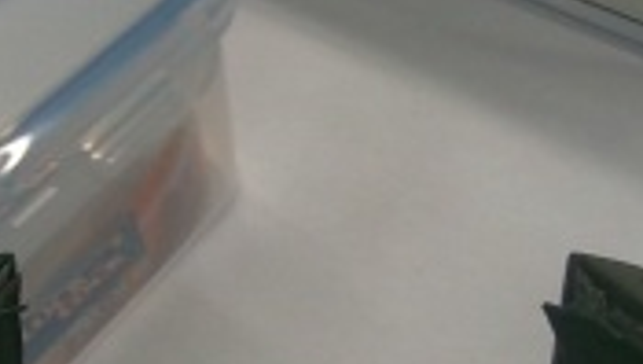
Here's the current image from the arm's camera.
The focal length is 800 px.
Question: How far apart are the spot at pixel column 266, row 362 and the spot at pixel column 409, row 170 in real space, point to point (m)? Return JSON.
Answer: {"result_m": 0.059}

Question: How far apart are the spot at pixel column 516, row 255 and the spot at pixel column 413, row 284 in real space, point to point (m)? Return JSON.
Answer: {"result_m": 0.024}

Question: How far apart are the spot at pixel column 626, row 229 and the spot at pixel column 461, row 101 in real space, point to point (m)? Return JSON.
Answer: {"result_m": 0.050}

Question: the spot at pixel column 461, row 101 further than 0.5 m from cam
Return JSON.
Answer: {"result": false}

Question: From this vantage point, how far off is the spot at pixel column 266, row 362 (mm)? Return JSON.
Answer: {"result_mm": 165}

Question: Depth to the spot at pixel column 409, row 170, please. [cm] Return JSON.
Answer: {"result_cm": 19.5}

